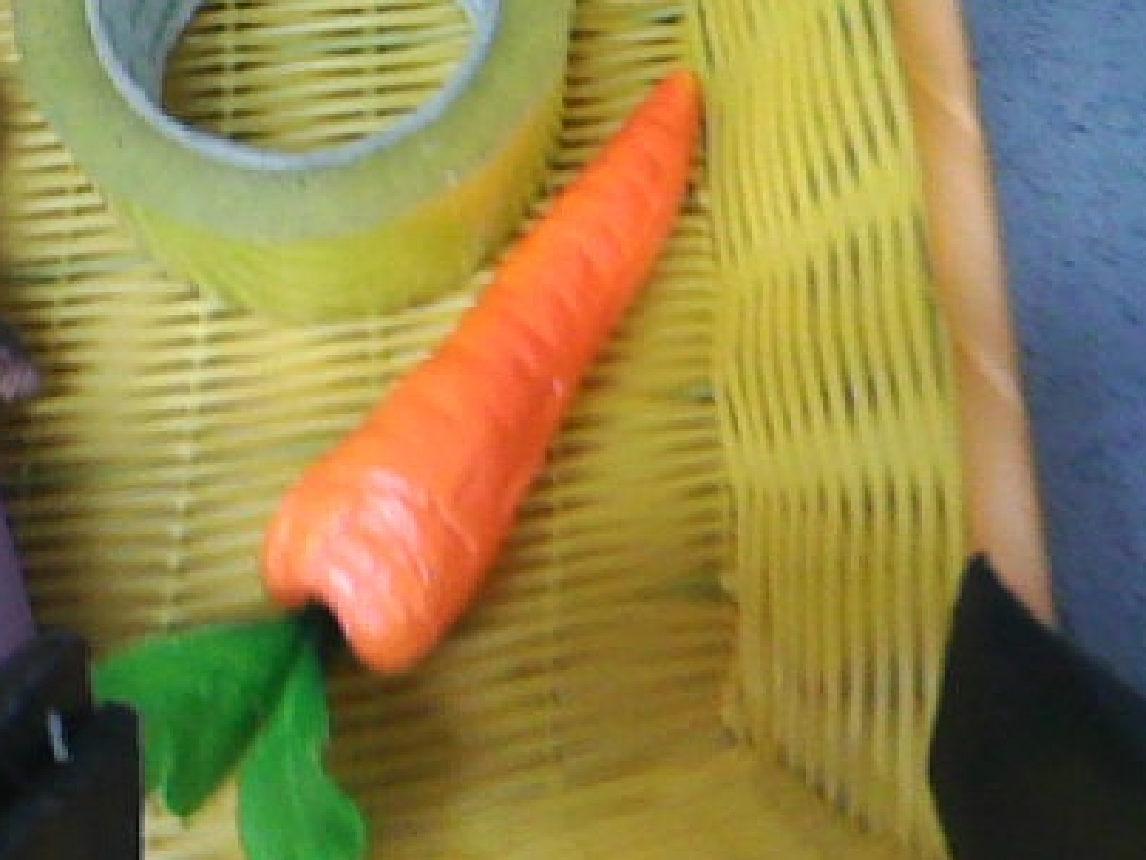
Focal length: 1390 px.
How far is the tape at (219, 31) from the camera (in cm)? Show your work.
True size ≈ 10.7 cm
Edges: (18, 31), (568, 31)
Size in the image = 568 - 18 = 550 px
Distance from the camera = focal length * true size / size in the image = 1390 * 10.7 / 550 = 27.0 cm
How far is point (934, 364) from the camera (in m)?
0.243
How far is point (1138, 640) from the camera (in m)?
0.293
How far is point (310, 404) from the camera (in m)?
0.299
